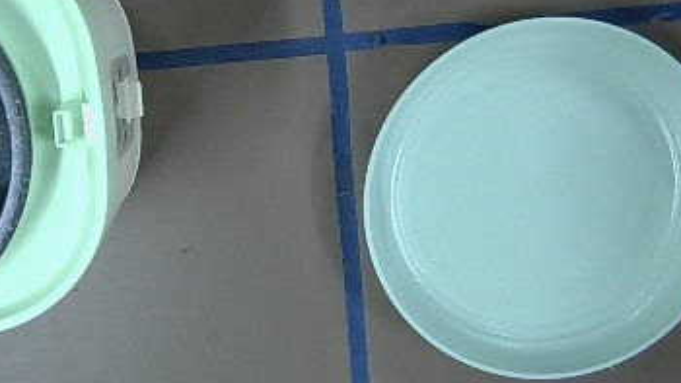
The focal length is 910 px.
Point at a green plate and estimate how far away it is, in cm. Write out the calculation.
Location: (551, 185)
Edge pixels: (548, 18), (548, 376)
Span in pixels = 376 − 18 = 358 px
Real span ≈ 20.1 cm
Distance from the camera = focal length × real span / span in pixels = 910 × 20.1 / 358 = 51.1 cm
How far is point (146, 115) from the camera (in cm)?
50.9
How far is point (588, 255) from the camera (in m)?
0.511
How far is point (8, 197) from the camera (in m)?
0.322
